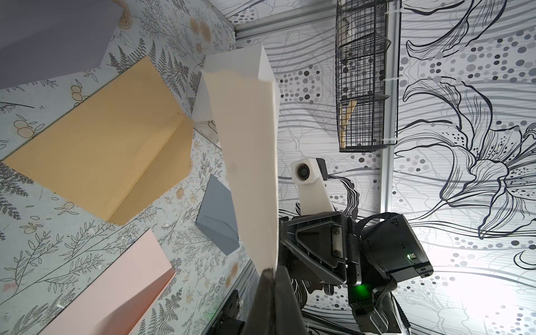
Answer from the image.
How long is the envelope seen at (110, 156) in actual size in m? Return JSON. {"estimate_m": 0.217}
